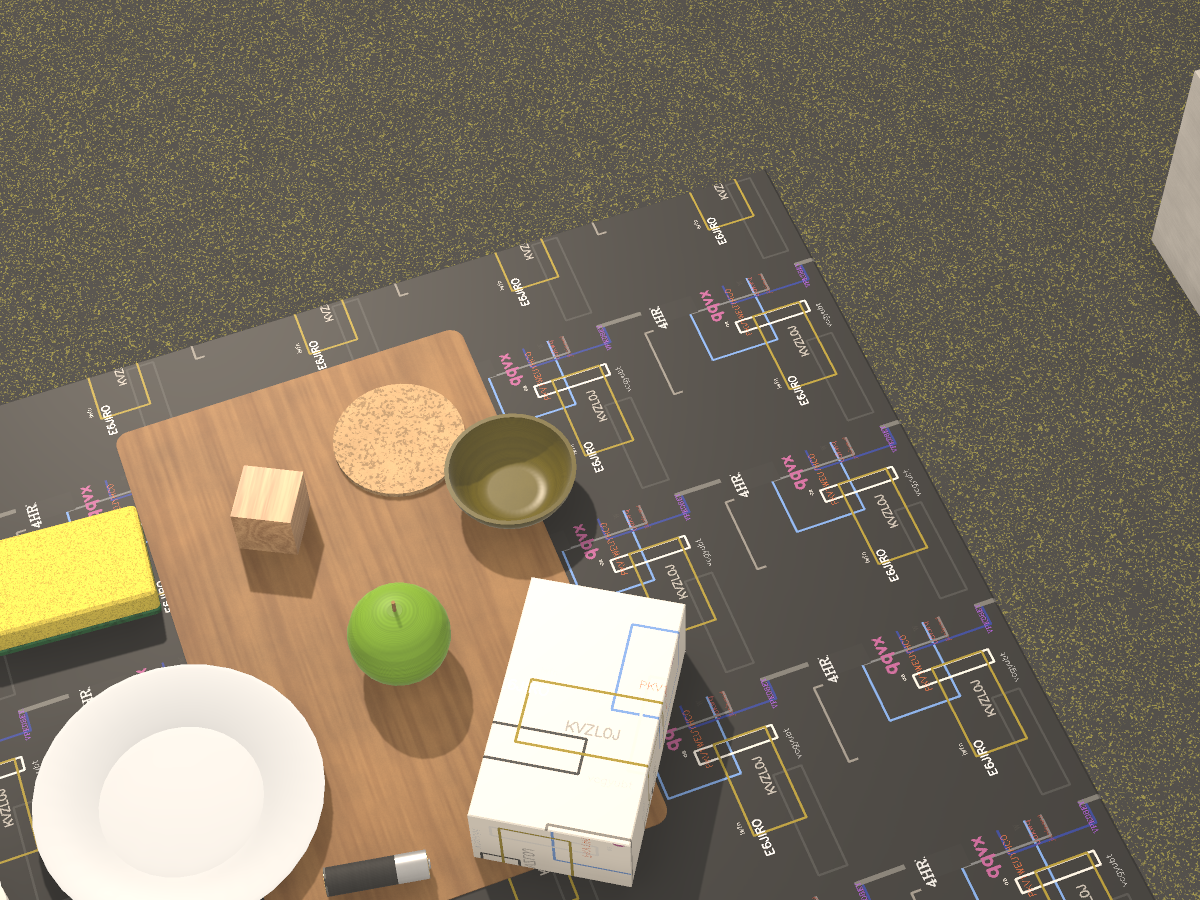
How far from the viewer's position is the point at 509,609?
5.459 feet

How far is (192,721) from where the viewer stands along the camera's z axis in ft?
5.31

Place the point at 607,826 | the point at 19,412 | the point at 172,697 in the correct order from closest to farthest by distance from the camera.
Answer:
the point at 607,826 → the point at 172,697 → the point at 19,412

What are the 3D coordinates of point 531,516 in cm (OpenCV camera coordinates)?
(-4.7, 4.5, 169.6)

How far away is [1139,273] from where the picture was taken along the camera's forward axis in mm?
2569

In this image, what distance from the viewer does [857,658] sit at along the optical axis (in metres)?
1.64

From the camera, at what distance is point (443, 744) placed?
5.282 feet

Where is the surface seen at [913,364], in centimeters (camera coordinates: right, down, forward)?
(31.6, -8.6, 251.3)

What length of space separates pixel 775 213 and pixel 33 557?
0.59m

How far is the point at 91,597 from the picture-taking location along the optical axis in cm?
164.6

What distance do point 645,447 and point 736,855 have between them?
312 mm

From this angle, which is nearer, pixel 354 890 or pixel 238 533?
pixel 354 890

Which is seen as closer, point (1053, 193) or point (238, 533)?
point (238, 533)

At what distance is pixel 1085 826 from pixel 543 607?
0.37 metres

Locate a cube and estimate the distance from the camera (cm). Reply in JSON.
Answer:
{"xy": [270, 509], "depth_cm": 166.4}

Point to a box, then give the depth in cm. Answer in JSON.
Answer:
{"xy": [578, 732], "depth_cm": 154.3}

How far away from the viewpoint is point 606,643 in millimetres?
1577

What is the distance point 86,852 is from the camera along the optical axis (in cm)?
156.4

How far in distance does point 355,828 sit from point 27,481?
1.181 feet
